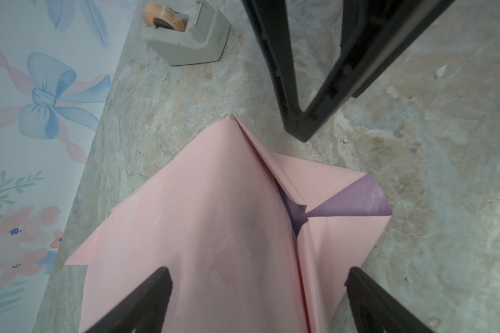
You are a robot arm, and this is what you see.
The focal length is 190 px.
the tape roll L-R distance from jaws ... left: 5 in
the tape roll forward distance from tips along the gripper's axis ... 9 in
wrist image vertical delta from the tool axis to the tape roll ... up: 5 in
